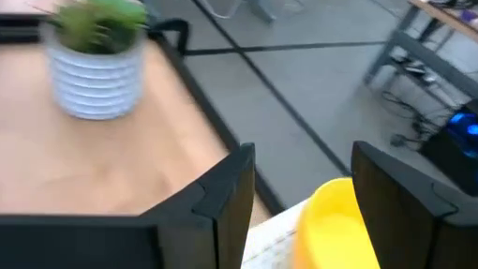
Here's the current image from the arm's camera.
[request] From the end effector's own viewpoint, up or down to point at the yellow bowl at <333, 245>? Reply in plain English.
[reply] Per the wrist feed, pointing the jaws at the yellow bowl needs a move down.
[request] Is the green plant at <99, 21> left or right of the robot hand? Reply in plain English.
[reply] To bring the tool in line with the green plant at <99, 21>, nudge it left.
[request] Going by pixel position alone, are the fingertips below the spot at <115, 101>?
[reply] Yes.
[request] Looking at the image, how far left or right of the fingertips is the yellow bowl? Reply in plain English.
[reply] The horizontal offset in the image from the tool tip to the yellow bowl is 4.7 centimeters right.
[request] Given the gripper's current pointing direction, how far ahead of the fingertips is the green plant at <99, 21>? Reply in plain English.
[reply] The fingertips would draw even with the green plant at <99, 21> after a forward move of 32.2 centimeters.
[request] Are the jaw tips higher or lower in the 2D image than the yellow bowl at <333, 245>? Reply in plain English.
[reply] In the 2D image, the jaw tips appear higher than the yellow bowl at <333, 245>.
